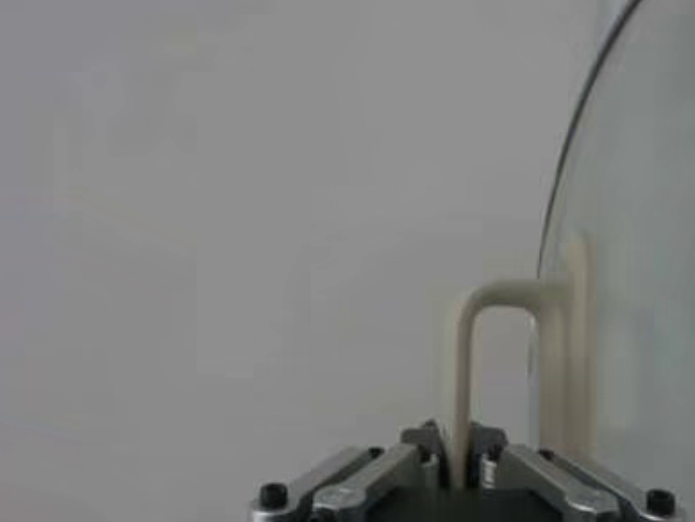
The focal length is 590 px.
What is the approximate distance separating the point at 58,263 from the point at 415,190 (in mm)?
335

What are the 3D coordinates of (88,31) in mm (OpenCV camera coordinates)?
(-225, -202, 562)

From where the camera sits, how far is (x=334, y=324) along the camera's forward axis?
0.555 meters

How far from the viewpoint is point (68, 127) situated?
569 millimetres

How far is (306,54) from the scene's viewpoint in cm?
54.3

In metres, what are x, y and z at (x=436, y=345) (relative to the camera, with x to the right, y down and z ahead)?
(0.085, 0.080, 0.546)

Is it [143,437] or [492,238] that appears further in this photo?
[143,437]

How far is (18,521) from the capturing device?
1.981 feet

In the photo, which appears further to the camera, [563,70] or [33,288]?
[33,288]

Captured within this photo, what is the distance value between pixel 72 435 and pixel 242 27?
0.411m

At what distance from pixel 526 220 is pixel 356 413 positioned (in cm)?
24.2

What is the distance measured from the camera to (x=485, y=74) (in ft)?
1.727

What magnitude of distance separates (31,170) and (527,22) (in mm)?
468

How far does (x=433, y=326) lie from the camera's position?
21.45 inches

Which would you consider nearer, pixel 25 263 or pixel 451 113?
pixel 451 113

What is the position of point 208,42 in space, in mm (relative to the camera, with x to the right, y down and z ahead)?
(-121, -193, 551)

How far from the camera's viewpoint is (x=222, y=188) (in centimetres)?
55.8

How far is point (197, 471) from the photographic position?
58.0 centimetres

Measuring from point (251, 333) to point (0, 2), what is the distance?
36.1 centimetres

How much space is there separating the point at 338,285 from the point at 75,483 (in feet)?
1.051

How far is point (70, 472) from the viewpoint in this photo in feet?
1.948
